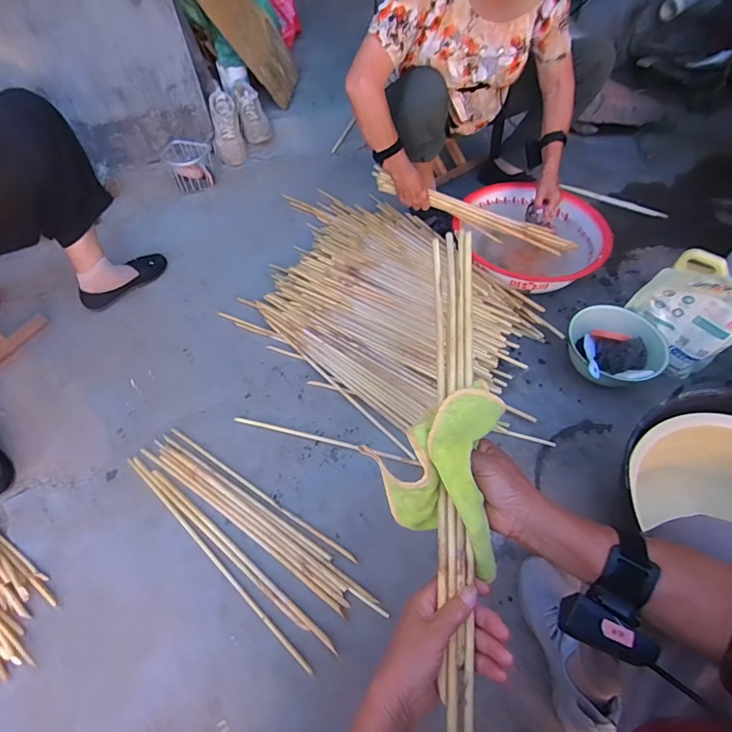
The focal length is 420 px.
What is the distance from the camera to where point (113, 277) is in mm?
1028

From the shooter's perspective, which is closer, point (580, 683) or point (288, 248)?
point (580, 683)

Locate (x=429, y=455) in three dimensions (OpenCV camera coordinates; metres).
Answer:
(0.063, 0.088, 0.415)

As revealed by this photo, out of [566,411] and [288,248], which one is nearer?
[566,411]

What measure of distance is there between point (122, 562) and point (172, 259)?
0.774m

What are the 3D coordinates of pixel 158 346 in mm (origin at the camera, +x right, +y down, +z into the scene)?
(-495, -47, 1006)

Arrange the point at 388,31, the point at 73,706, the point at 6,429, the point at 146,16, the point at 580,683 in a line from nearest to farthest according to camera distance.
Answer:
the point at 580,683
the point at 73,706
the point at 388,31
the point at 6,429
the point at 146,16

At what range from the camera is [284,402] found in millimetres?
921

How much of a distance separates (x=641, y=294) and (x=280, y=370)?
30.87 inches

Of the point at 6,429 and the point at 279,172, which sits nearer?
the point at 6,429

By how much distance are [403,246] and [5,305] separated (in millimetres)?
1036

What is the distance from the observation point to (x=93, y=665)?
66.2 cm

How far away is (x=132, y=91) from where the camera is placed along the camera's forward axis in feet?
4.004

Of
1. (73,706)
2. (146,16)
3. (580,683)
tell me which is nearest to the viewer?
(580,683)

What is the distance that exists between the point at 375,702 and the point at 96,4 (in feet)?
5.075

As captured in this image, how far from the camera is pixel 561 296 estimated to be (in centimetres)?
102.4

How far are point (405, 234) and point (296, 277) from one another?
33.2cm

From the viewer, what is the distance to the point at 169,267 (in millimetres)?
1147

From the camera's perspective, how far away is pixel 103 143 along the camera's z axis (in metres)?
1.300

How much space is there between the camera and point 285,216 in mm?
1247

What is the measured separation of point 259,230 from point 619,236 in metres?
1.009

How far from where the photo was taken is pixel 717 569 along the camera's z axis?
334 mm

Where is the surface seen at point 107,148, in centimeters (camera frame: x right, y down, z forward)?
(-80.6, -67.7, 131.2)
